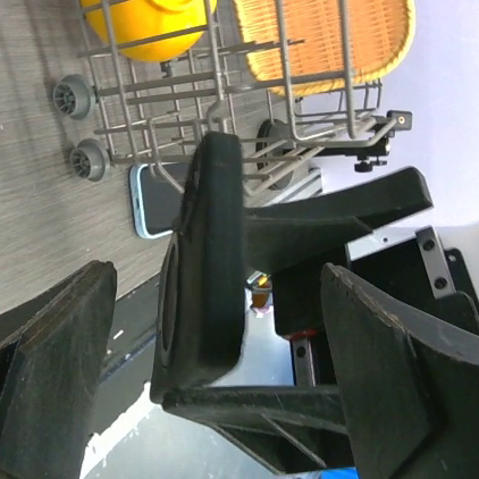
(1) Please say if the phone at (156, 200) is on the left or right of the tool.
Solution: left
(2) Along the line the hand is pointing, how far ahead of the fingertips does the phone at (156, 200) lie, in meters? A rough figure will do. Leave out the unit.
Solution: 0.22
